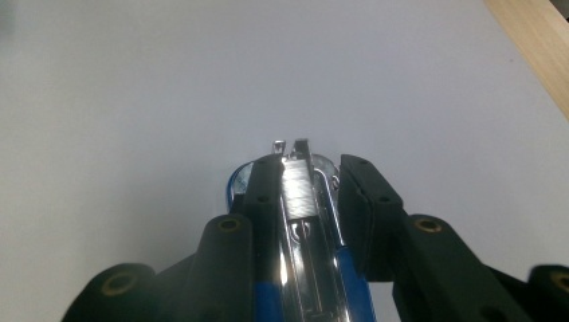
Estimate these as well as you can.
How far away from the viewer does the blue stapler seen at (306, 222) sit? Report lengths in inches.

roughly 3.8 inches

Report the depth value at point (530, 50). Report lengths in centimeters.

roughly 24.2 centimeters

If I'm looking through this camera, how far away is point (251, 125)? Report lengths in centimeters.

roughly 16.6 centimeters

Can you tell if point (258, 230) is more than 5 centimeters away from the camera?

yes

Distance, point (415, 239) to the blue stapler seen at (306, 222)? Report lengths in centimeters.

roughly 4.1 centimeters

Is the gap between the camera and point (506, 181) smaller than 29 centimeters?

yes

